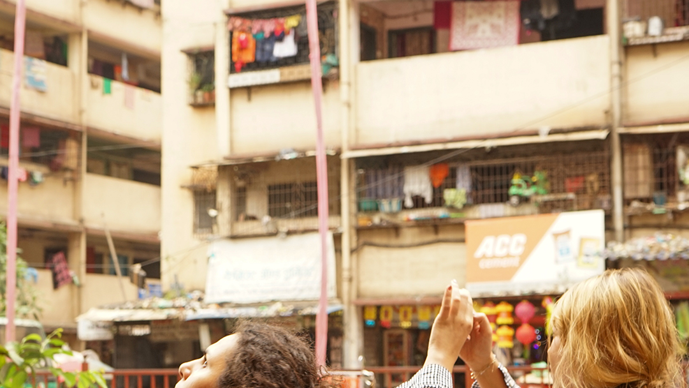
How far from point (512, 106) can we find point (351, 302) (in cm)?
397

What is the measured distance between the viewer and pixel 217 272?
18.5 meters

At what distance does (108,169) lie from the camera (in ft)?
88.5

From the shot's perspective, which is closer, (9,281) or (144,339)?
(9,281)

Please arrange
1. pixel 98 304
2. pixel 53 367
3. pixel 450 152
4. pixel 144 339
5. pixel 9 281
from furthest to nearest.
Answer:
pixel 98 304
pixel 144 339
pixel 450 152
pixel 9 281
pixel 53 367

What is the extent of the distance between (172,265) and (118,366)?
2.39 meters

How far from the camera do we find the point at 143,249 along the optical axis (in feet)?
88.4

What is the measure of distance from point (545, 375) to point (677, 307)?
7119 mm

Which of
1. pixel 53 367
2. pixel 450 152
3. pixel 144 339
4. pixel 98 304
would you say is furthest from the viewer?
pixel 98 304

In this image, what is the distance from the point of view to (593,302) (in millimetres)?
2208

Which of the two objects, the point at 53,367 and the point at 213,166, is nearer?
the point at 53,367

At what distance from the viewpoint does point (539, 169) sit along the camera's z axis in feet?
54.8

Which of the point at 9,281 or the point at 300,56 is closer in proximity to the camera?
the point at 9,281

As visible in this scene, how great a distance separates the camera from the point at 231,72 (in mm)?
18642

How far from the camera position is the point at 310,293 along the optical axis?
17478 mm

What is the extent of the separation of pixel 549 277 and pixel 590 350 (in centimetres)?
1359

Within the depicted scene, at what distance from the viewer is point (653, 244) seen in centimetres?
1490

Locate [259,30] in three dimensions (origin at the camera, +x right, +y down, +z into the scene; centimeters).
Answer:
(-143, -274, 1838)

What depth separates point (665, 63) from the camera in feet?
52.9

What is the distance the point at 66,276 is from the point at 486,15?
37.0 feet

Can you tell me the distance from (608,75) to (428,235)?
361 centimetres

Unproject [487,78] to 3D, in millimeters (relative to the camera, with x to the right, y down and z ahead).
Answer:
(2230, -1804, 17167)

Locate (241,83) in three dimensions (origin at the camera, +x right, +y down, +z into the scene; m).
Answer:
(-1.74, -1.86, 18.43)
